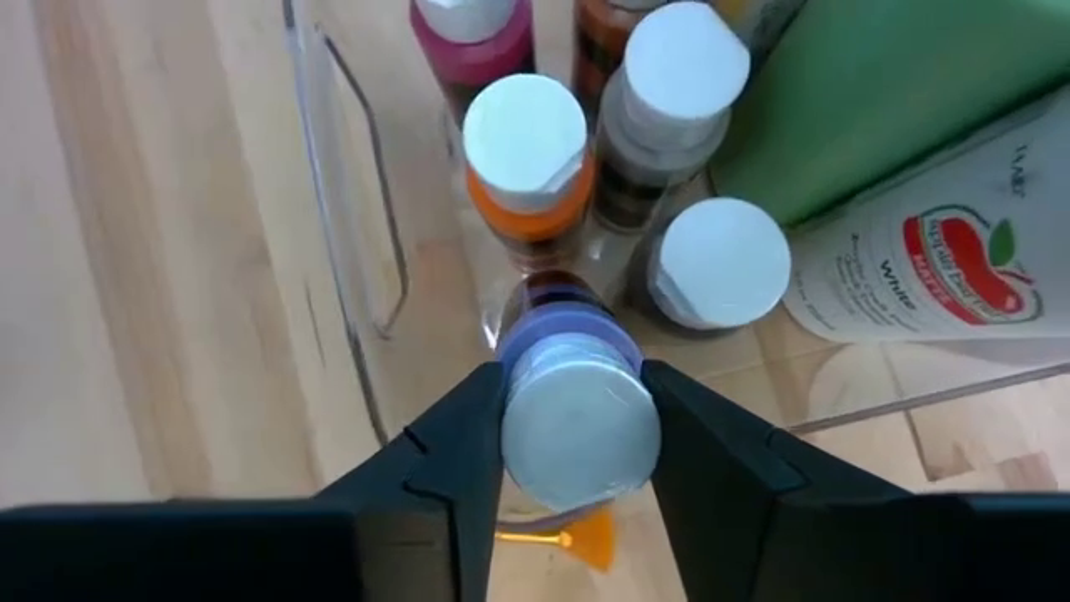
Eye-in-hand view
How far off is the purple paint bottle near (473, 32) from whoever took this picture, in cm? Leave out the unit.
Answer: 13.5
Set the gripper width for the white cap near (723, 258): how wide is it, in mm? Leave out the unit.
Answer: 28
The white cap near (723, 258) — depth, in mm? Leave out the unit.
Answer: 110
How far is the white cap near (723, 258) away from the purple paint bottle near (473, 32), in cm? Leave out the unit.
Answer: 8.3
